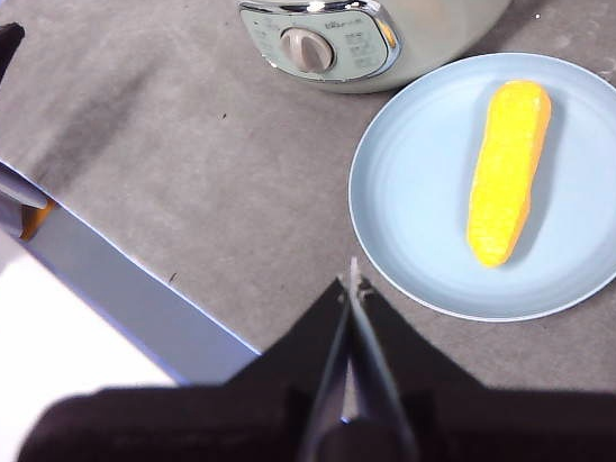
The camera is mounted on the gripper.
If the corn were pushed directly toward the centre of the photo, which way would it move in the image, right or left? left
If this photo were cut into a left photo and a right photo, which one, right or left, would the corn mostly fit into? right
